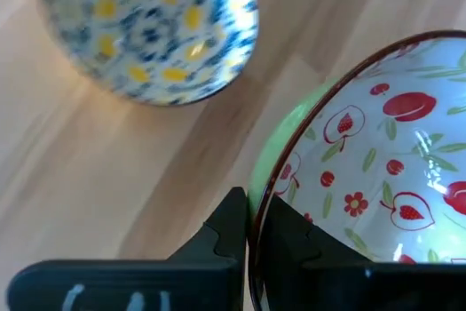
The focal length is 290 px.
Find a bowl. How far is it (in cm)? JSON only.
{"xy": [160, 43], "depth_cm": 20.6}
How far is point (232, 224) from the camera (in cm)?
7.4
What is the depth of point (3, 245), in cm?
17.0
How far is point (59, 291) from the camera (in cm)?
3.5
